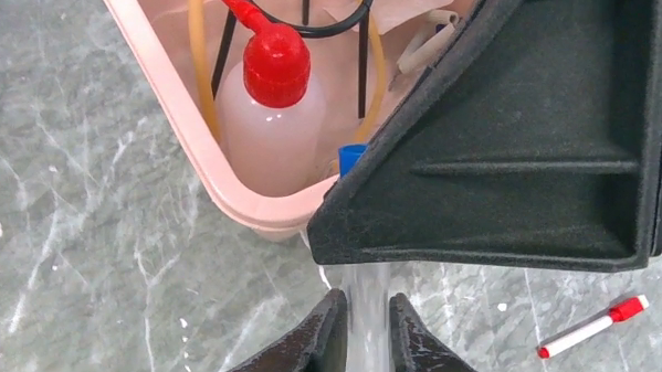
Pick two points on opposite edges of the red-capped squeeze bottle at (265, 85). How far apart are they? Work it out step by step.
Physical size: about 5.4 cm
Opposite edges: (219, 89), (317, 81)
Apparent size = sqrt((317 - 219)^2 + (89 - 81)^2) = 98 px
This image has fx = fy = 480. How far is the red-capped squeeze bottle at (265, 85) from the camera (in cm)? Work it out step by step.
Depth = focal length * physical size / apparent size = 480 * 5.4 / 98 = 26.4 cm
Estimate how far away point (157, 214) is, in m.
0.336
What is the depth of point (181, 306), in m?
0.326
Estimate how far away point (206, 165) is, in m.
0.206
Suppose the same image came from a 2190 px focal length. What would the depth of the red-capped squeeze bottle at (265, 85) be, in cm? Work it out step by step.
Depth = focal length * physical size / apparent size = 2190 * 5.4 / 98 = 120.7 cm
